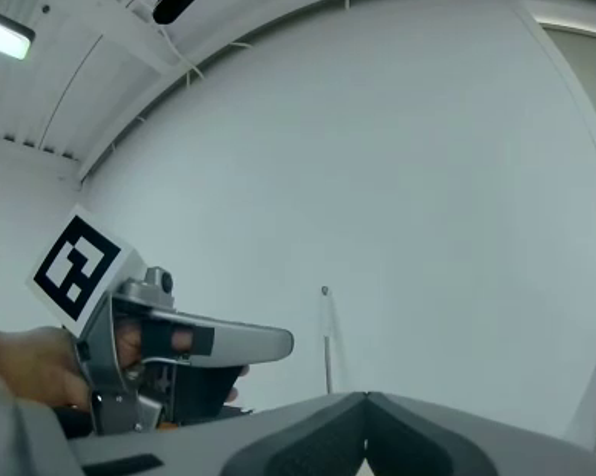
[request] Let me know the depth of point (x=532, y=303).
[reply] around 45.3 cm
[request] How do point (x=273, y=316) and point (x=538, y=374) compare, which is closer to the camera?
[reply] point (x=538, y=374)
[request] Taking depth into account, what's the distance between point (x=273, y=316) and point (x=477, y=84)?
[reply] around 122.7 cm
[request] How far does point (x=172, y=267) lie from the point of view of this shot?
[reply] around 132.3 cm
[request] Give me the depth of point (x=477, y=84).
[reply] around 67.5 cm
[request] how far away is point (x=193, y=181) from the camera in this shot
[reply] around 133.1 cm
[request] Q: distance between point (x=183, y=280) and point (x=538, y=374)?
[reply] around 161.6 cm
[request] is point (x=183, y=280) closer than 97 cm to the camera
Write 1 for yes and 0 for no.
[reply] 0
